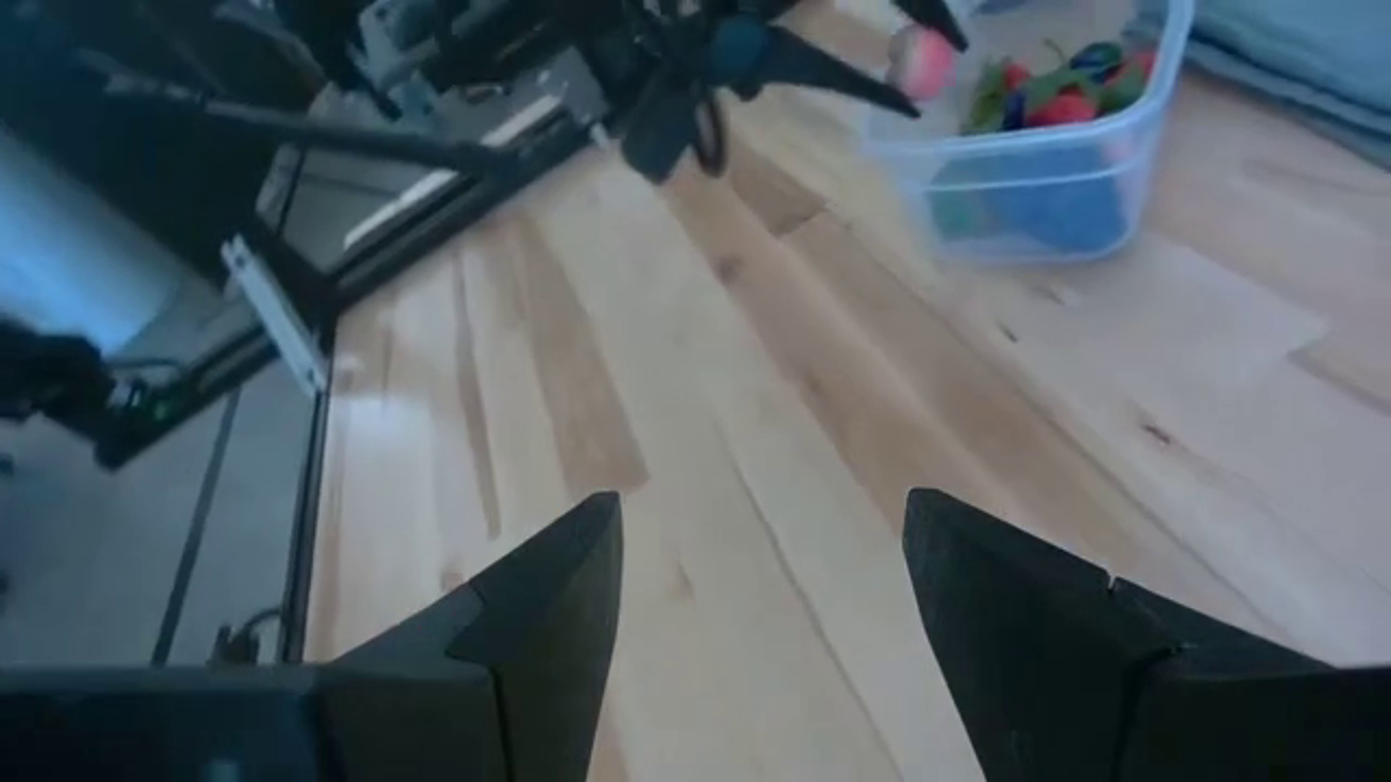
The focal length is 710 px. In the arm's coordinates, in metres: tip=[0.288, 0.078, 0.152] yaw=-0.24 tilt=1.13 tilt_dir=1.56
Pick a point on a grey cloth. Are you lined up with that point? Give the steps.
Grey cloth: pixel (1300, 51)
Going straight down, the gripper lands at: (960, 773)
Offset right in the picture ≈ 0.219 m
Offset up in the picture ≈ 0.272 m
Picture right, in the arm's axes = (cos(yaw), sin(yaw)) = (cos(-0.24), sin(-0.24)) = (0.971, -0.238)
Picture up, in the arm's axes = (-sin(yaw), cos(yaw)) = (0.238, 0.971)
Move = offset right · picture right + offset up · picture up = 0.219 · (0.971, -0.238) + 0.272 · (0.238, 0.971) = (0.277, 0.212) m
Target = tip + move = (0.288, 0.078) + (0.277, 0.212) = (0.565, 0.290) m
Distance to move = √(0.277² + 0.212²) = 0.349 m
Lined up (within 0.02 m)? 0.349 ≥ 0.02, so no
